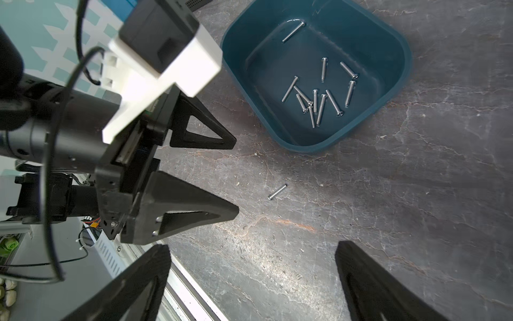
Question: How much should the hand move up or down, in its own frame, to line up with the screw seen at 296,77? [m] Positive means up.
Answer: 0.063

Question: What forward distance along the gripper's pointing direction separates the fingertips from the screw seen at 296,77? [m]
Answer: 0.253

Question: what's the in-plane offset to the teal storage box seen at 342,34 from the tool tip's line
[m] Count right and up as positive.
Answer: [0.125, 0.118]

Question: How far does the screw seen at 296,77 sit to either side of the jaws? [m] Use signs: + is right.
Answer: 0.069

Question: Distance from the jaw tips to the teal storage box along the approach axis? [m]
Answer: 0.237

